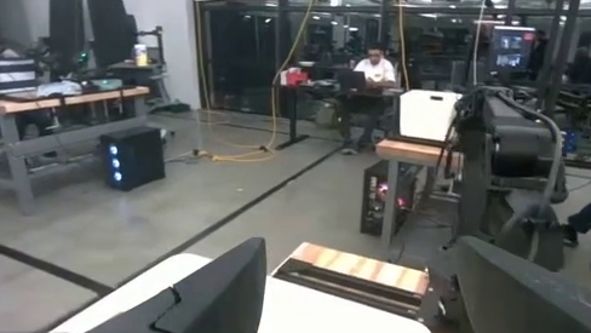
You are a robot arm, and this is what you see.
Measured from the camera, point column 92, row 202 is 3.5 meters away.
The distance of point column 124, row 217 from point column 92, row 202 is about 0.5 meters.
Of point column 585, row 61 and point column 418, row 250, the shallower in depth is point column 418, row 250.
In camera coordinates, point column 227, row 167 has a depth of 4.3 meters.
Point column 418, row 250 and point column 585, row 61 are 3.3 meters apart.
